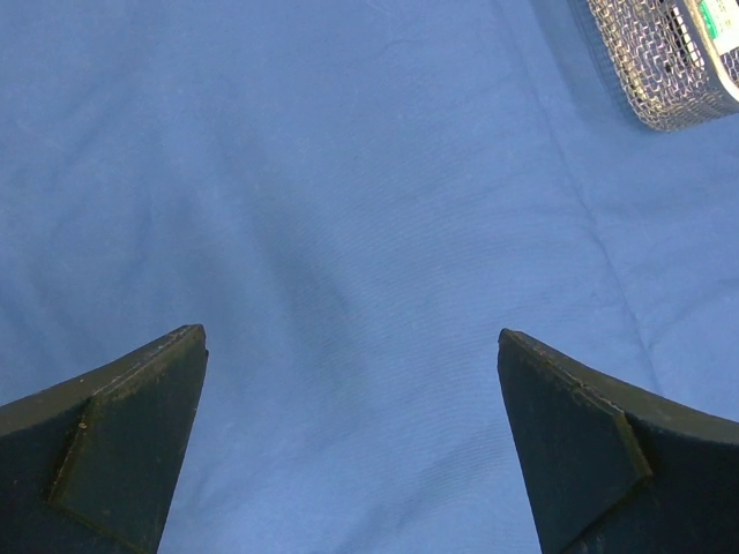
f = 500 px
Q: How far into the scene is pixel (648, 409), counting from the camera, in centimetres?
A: Depth: 8.7 centimetres.
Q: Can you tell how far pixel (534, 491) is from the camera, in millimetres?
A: Looks like 123 millimetres.
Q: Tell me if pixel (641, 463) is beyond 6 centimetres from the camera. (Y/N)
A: Y
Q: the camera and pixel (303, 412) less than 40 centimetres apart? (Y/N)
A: Y
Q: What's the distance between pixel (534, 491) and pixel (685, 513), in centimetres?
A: Just about 6.0 centimetres.
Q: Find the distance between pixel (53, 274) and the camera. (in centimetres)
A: 23.6 centimetres, roughly.
